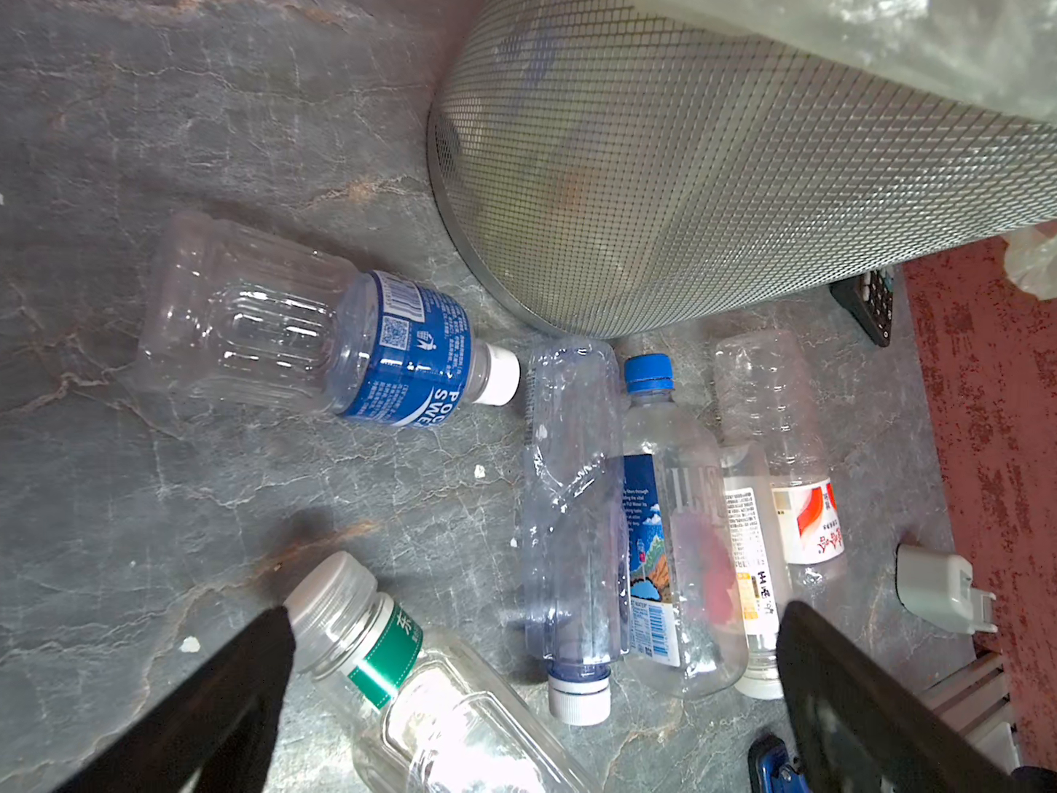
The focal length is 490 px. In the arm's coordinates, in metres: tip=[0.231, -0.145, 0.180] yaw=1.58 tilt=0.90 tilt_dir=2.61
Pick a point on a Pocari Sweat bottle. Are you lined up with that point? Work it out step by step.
Pocari Sweat bottle: pixel (270, 326)
Going straight down, the gripper lands at: (358, 559)
Offset right in the picture ≈ -0.046 m
Offset up in the picture ≈ 0.077 m
Picture right, in the arm's axes = (cos(yaw), sin(yaw)) = (cos(1.58), sin(1.58)) = (-0.009, 1.000)
Picture up, in the arm's axes = (-sin(yaw), cos(yaw)) = (-1.000, -0.009)
Move = offset right × picture right + offset up × picture up = -0.046 × (-0.009, 1.000) + 0.077 × (-1.000, -0.009) = (-0.077, -0.047) m
Target = tip + move = (0.231, -0.145) + (-0.077, -0.047) = (0.154, -0.192) m
Distance to move = √((-0.077)² + (-0.047)²) = 0.090 m
Lined up (within 0.02 m)? 0.090 ≥ 0.02, so no
